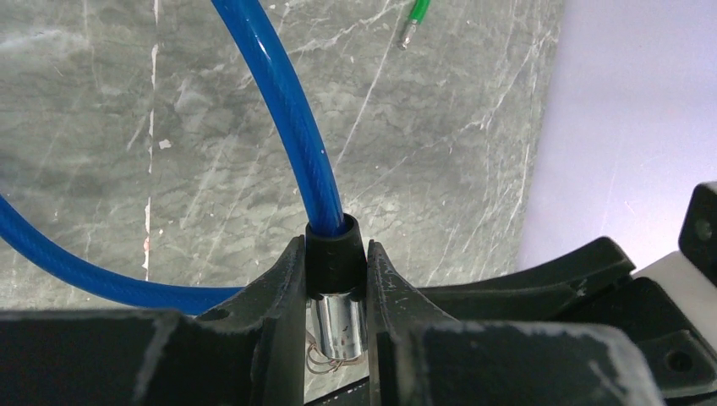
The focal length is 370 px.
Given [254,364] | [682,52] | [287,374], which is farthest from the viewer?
[682,52]

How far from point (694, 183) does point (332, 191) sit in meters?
0.636

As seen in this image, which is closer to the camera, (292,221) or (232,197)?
(232,197)

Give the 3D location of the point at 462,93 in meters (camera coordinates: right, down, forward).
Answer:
(0.130, -0.139, 0.453)

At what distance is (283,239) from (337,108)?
0.128 m

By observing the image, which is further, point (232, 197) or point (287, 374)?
point (232, 197)

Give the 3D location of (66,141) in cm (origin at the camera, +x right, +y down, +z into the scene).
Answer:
(-16.9, -3.7, 21.0)

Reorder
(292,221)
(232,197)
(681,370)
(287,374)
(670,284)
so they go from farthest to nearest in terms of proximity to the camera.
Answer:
(292,221), (232,197), (670,284), (681,370), (287,374)

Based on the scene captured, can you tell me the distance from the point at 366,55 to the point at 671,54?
0.511m

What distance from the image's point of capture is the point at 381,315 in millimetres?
77

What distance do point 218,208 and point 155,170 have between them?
0.170 feet

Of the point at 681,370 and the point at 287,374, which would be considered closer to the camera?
the point at 287,374

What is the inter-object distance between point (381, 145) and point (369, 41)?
0.328 feet

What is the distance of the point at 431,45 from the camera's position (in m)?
0.400

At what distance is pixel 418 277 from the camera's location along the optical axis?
1.539 feet

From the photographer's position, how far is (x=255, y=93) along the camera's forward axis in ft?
0.918

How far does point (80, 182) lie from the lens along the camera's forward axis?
0.716 feet

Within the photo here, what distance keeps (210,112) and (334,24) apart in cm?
13.5

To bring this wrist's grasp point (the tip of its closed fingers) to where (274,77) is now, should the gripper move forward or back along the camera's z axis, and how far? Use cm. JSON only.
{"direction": "back", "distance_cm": 4.6}

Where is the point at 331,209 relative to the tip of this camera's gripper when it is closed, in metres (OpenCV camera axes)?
(-0.003, -0.016, -0.024)

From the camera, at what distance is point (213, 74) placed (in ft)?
0.842

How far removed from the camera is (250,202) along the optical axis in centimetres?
29.4

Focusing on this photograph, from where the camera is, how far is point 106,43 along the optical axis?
0.700ft

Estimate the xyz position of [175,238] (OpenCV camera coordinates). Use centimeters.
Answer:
(-13.1, 2.4, 26.1)

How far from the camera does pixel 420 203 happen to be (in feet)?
1.447

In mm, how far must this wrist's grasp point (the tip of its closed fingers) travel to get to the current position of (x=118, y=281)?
104

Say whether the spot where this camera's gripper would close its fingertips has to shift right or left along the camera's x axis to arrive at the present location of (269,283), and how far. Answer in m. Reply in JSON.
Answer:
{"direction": "left", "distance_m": 0.017}
